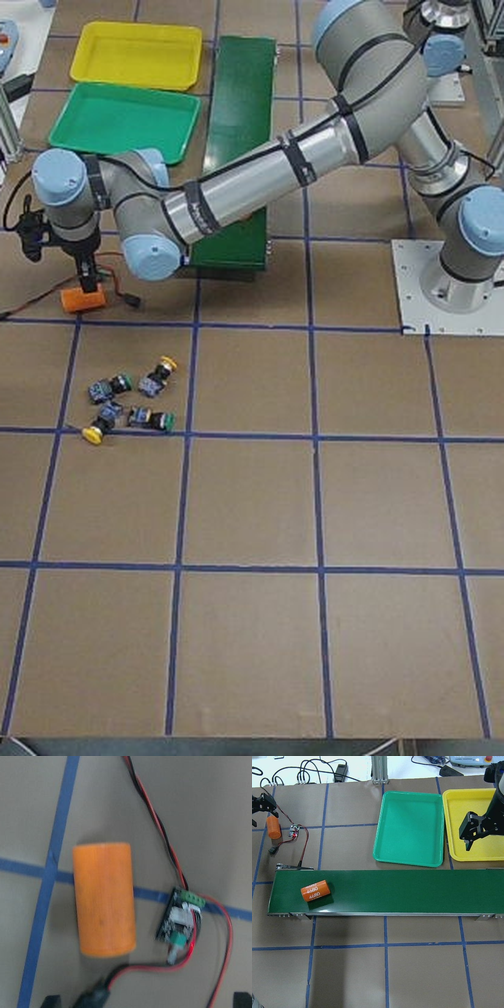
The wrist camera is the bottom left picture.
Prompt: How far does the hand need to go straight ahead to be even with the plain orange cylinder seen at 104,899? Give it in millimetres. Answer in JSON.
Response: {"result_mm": 62}

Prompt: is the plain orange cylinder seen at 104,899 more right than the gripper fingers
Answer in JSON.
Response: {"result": false}

